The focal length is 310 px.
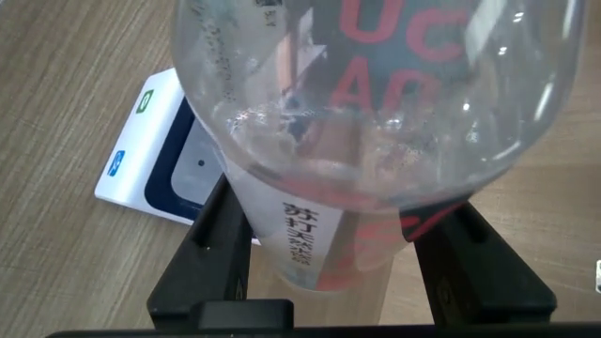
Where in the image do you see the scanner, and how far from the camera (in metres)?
(183, 154), 0.208 metres

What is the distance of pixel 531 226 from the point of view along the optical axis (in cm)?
36.2

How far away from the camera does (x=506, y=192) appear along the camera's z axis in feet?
1.29

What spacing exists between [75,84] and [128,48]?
48mm

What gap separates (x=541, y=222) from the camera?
35.7 cm

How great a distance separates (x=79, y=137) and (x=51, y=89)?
3.6 centimetres

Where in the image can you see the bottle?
(365, 141)

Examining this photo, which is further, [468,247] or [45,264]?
[45,264]

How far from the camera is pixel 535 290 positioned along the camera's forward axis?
66 mm

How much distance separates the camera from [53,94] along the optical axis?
0.21 metres

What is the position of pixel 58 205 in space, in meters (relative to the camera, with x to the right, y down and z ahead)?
(-0.170, 0.026, 0.213)

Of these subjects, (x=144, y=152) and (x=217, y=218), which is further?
(x=144, y=152)

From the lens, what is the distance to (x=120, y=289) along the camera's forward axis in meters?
0.24

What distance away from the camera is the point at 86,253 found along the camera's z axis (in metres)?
0.23

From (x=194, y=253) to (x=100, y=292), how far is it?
21.0cm

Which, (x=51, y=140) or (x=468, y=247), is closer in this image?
(x=468, y=247)

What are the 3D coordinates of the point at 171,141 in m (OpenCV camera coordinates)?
(-0.085, -0.018, 0.202)

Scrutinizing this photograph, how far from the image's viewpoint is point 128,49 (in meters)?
0.24
